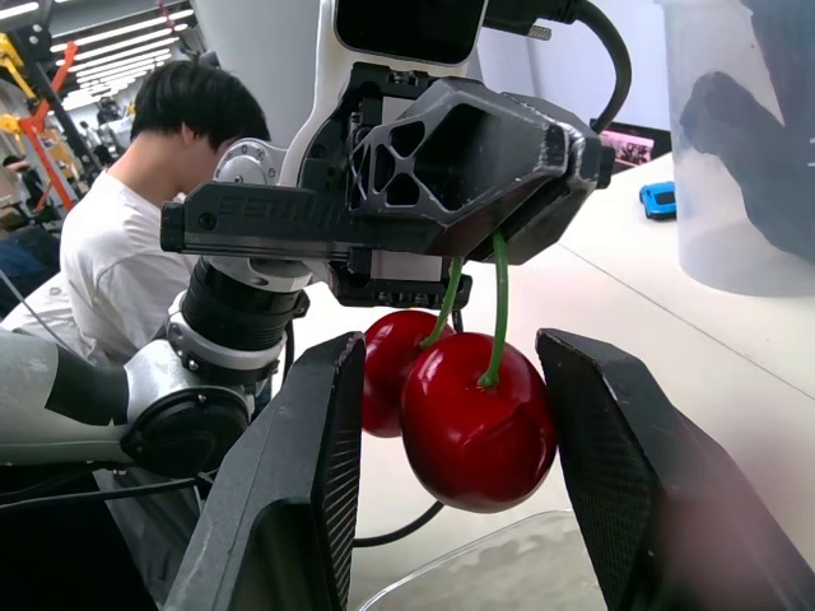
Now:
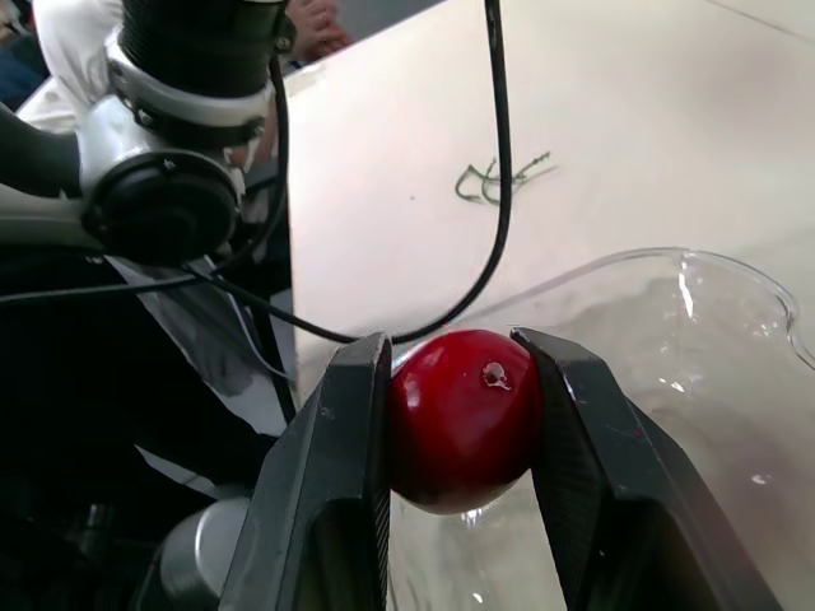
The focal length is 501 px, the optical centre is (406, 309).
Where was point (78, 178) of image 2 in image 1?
[125, 408]
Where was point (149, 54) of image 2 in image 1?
[205, 329]
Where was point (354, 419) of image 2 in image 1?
on the gripper
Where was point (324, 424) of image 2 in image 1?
on the gripper
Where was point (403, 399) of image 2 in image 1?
on the gripper
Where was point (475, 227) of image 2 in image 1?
hidden
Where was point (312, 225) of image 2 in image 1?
hidden
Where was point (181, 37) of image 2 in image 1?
[232, 322]
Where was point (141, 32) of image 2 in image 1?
[204, 315]
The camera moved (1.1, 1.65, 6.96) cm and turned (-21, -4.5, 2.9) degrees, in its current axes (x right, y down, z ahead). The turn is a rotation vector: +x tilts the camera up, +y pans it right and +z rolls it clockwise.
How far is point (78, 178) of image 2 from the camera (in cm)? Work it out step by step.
Same point in image 1: (125, 408)
Lens distortion: small
With the camera's turn undone = (125, 408) rotated by (21, 4.5, -2.9) degrees = (178, 235)
Shift in x = 178 - 78 = 100 px
Pixels from centre = 178 - 406 = -228 px
Depth = (focal length * move right - pixels from centre * move ahead) / shift = (501 * 1.1 - (-228) * 6.96) / 100 = (551.1 - (-1586.88)) / 100 = 2137.98 / 100 = 21.4 cm
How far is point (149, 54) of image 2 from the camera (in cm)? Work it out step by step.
Same point in image 1: (205, 329)
Lens distortion: small
With the camera's turn undone = (205, 329) rotated by (21, 4.5, -2.9) degrees = (237, 151)
Shift in y = 151 - 54 = 97 px
Pixels from centre = 151 - 309 = -158 px
Depth = (focal length * move down - pixels from centre * move ahead) / shift = (501 * 1.65 - (-158) * 6.96) / 97 = (826.65 - (-1099.68)) / 97 = 1926.33 / 97 = 19.9 cm
